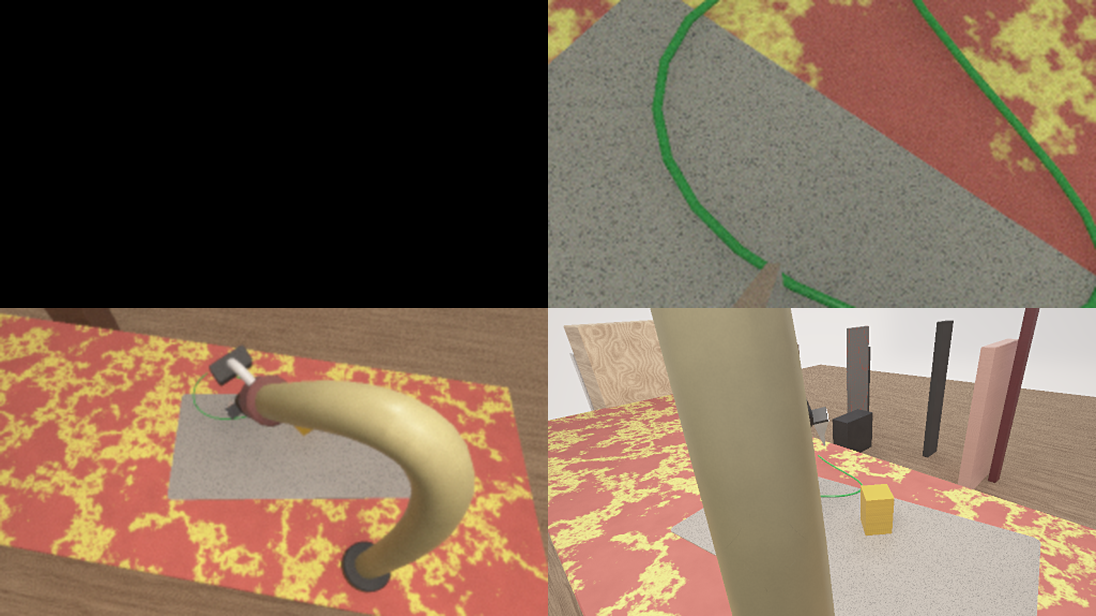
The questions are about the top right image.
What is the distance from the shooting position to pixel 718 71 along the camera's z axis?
0.999ft

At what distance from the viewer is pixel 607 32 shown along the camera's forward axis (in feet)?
1.00

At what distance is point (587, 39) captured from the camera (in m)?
0.30

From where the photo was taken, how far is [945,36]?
326mm

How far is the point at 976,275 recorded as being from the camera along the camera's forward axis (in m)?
0.28

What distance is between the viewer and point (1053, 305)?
0.903 ft
